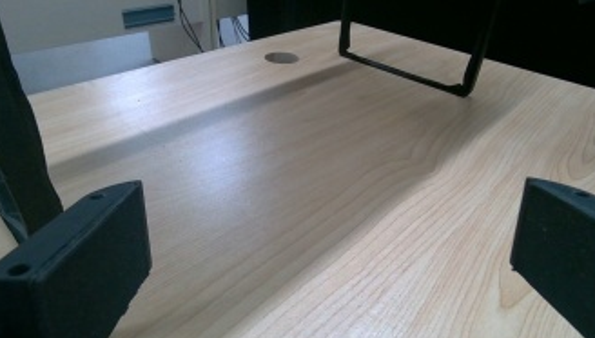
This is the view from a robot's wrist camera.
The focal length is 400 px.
The camera sees pixel x=525, y=235 at a depth of 99 millimetres.
When pixel x=62, y=271 and pixel x=24, y=46 are compared by camera distance, the farther is pixel x=24, y=46.
distance from pixel x=24, y=46 to pixel x=525, y=235 is roughly 1657 millimetres
The distance from pixel x=20, y=33 to pixel x=153, y=119 is 1208 millimetres.
Pixel x=307, y=335 is at a depth of 246 millimetres.
The straight-line distance between pixel x=62, y=271 and pixel x=91, y=333 is 16 millimetres.
From the camera's viewpoint, the farther of pixel x=91, y=333 and pixel x=20, y=33 is pixel x=20, y=33.
In camera coordinates, pixel x=153, y=119 has a depth of 475 millimetres.
